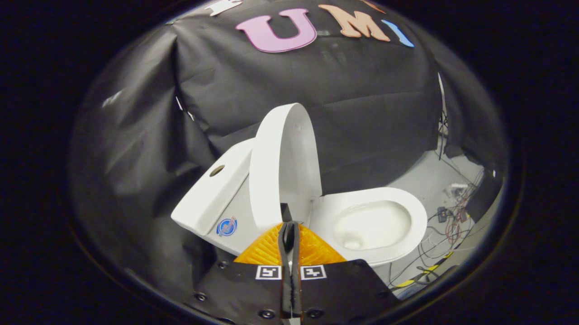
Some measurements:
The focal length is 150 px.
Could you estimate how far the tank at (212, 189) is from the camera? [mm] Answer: 252 mm
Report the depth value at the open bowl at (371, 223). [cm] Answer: 41.0 cm
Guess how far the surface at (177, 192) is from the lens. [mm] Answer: 352 mm
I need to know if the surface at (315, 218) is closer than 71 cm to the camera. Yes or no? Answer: yes
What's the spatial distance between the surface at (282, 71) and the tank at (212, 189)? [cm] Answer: 52.0 cm
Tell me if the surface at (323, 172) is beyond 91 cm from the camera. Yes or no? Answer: no
